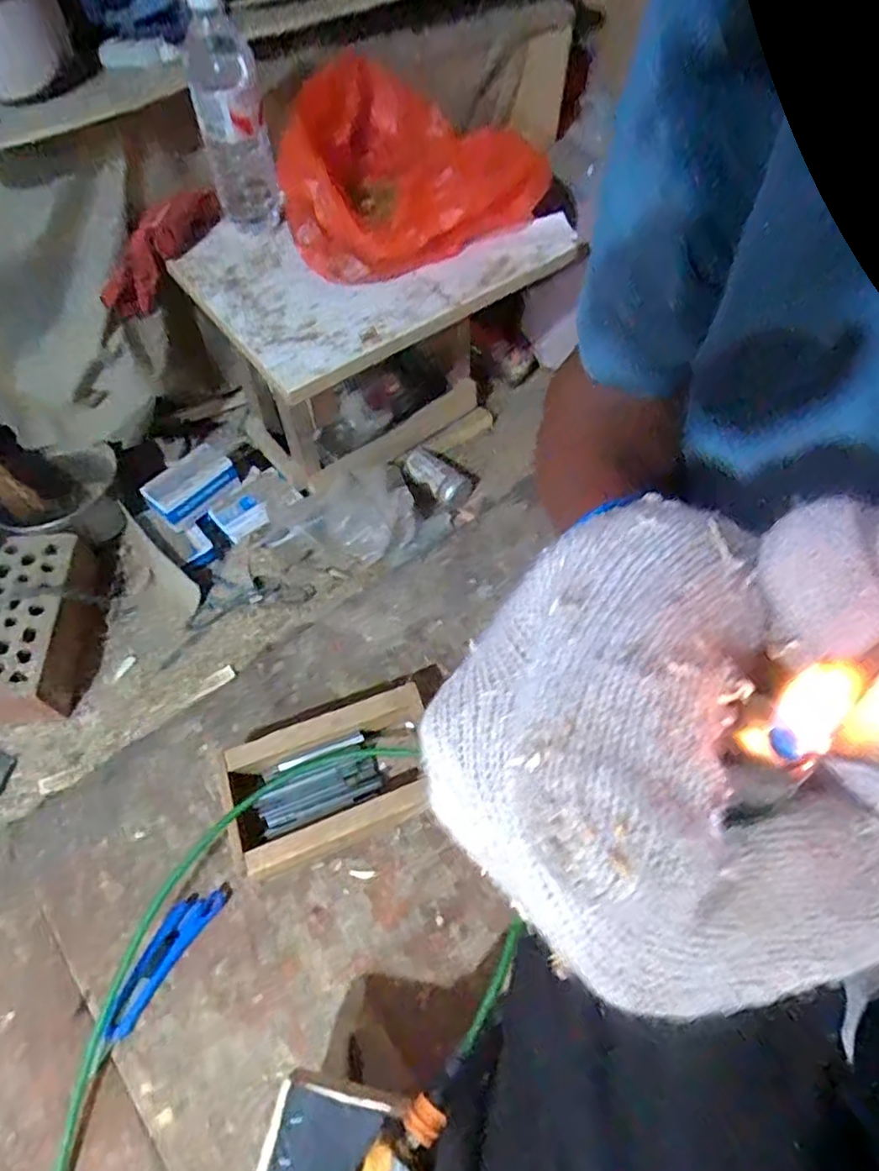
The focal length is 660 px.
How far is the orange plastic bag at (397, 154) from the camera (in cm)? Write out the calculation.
Opposite edges: (276, 168), (551, 168)
True size parallel to the image plane: about 31.5 cm
Apparent size = 551 - 276 = 275 px
Distance from the camera = focal length * true size / apparent size = 660 * 31.5 / 275 = 75.6 cm
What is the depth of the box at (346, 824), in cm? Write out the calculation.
Opposite edges: (215, 782), (425, 705)
True size parallel to the image plane: about 25.1 cm
Apparent size = sqrt((425 - 215)^2 + (782 - 705)^2) = 224 px
Distance from the camera = focal length * true size / apparent size = 660 * 25.1 / 224 = 74.0 cm
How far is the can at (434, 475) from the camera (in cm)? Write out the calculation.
Opposite edges: (410, 453), (467, 502)
True size parallel to the image plane: about 11.4 cm
Apparent size = sqrt((467 - 410)^2 + (502 - 453)^2) = 75 px
Distance from the camera = focal length * true size / apparent size = 660 * 11.4 / 75 = 100.3 cm
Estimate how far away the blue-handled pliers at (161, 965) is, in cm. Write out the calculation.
Opposite edges: (227, 883), (108, 1044)
True size parallel to the image plane: about 20.5 cm
Apparent size = sqrt((227 - 108)^2 + (1044 - 883)^2) = 200 px
Distance from the camera = focal length * true size / apparent size = 660 * 20.5 / 200 = 67.7 cm
